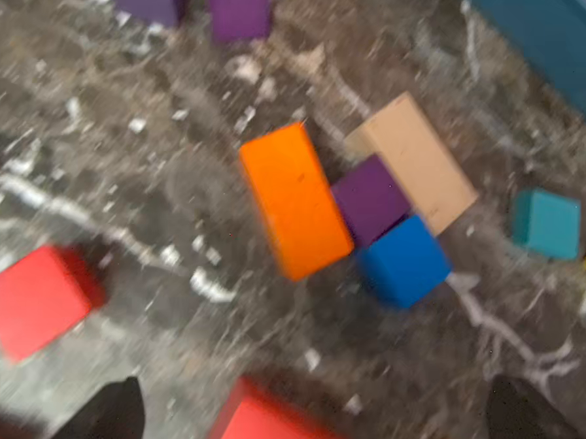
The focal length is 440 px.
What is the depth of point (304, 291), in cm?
21.3
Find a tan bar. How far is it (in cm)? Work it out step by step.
Location: (424, 161)
Endpoints: (371, 115), (461, 214)
Size in pixels = √((461 - 371)² + (214 - 115)²) = 134 px
Actual size ≈ 6.1 cm
Depth = focal length × actual size / size in pixels = 440 × 6.1 / 134 = 20.0 cm
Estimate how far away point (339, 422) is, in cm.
20.6
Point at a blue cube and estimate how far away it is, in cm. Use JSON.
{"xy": [403, 262], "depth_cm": 19.6}
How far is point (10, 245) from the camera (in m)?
0.189
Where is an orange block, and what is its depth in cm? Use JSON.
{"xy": [292, 202], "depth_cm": 19.1}
